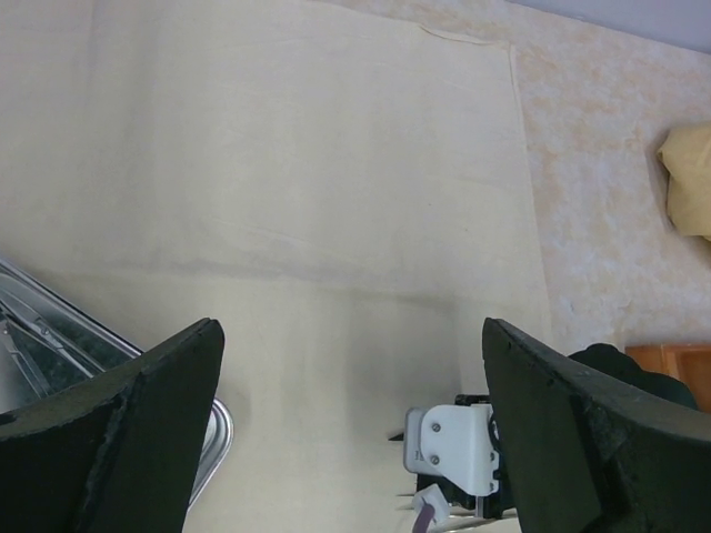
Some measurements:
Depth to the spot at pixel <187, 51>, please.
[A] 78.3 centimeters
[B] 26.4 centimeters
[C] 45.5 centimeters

C

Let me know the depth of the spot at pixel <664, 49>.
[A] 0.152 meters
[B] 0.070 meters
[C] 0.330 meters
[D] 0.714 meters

D

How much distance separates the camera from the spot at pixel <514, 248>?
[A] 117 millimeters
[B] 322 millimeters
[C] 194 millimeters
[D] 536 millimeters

D

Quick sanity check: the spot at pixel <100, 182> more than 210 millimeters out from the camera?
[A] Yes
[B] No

A

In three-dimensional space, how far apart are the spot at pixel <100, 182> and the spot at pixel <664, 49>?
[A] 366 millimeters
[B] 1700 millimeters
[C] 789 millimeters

C

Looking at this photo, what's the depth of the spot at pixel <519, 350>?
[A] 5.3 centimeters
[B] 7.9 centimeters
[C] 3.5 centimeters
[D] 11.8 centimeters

D

